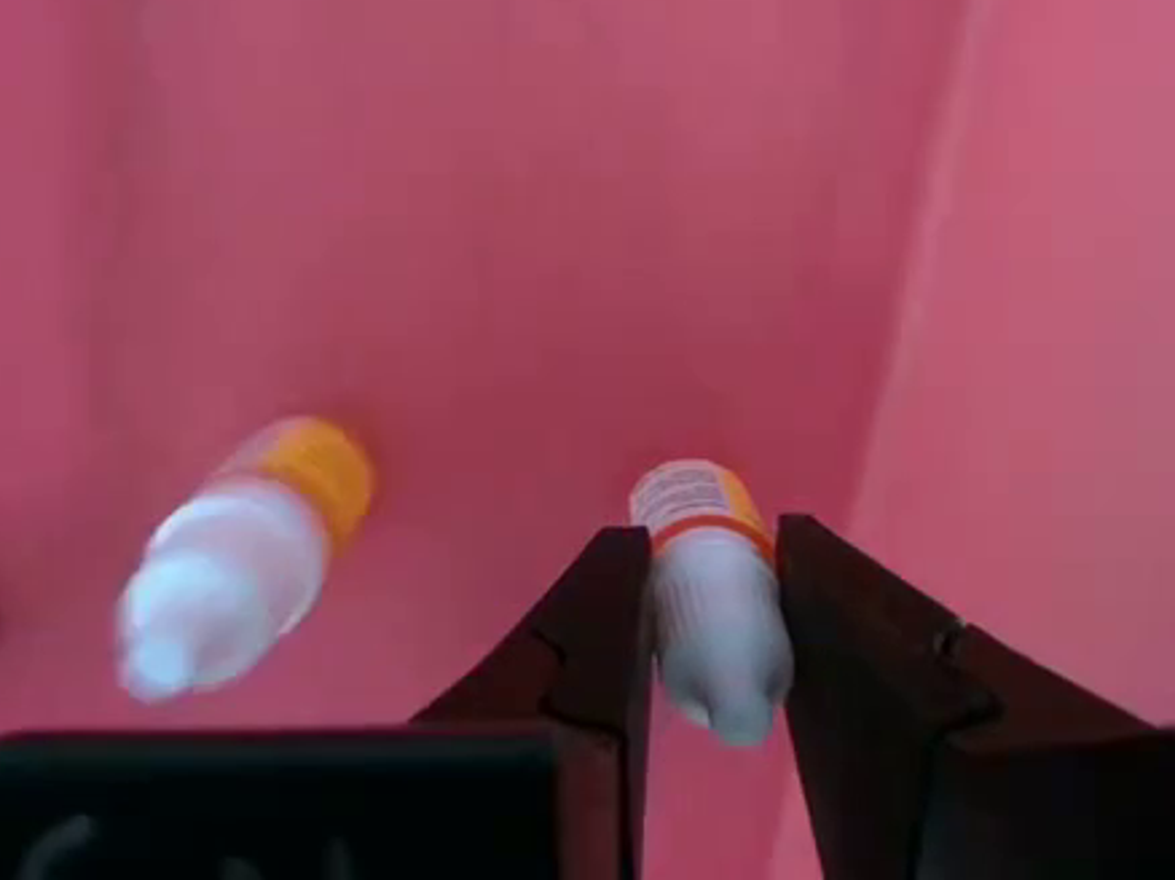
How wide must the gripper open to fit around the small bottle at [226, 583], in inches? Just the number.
0.6
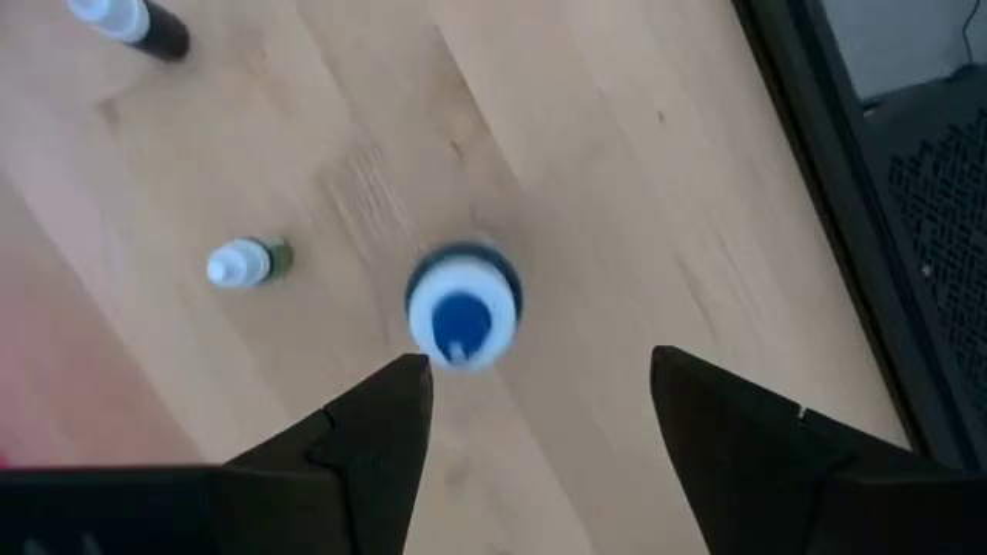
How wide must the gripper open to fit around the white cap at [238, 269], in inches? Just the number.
0.9
